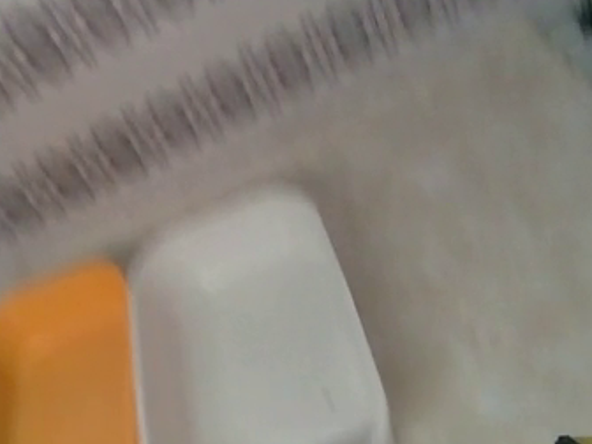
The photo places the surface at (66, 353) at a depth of 60.6 cm.
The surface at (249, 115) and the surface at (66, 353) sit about 27.7 cm from each other.
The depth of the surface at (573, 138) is 56.5 cm.
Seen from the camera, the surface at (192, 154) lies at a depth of 67.1 cm.
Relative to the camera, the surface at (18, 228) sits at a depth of 67.7 cm.
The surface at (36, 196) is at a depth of 65.6 cm.
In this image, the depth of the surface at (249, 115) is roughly 65.8 cm.
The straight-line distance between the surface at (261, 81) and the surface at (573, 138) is 26.4 cm.
